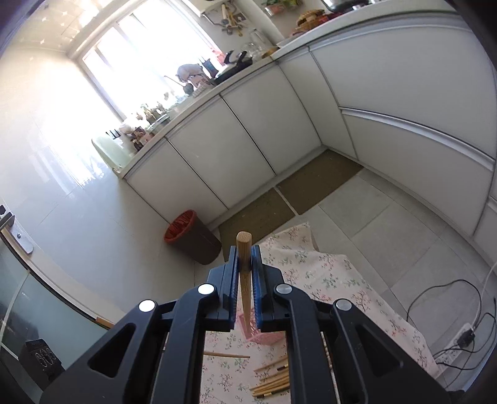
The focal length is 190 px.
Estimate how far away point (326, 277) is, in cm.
43.5
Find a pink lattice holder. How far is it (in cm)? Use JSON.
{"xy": [256, 337], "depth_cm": 32.8}
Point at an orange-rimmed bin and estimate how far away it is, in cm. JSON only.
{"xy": [187, 233], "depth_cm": 103.3}
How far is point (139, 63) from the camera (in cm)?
119.6
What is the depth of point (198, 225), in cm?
109.5
